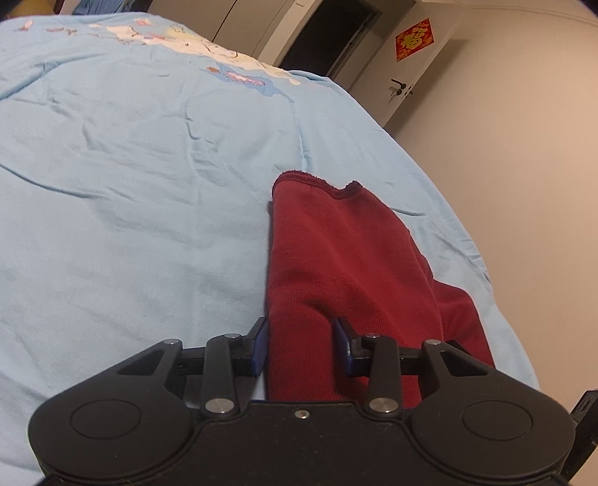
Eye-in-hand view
- Of the light blue bedsheet at (131, 187) and the door at (411, 64), which sits deeper in the scene?
- The door.
- Where along the depth axis is pixel (176, 245), counting from the camera?
- 16.5 centimeters.
- Pixel (276, 227) is how far from the camera?
- 20.1 centimeters.
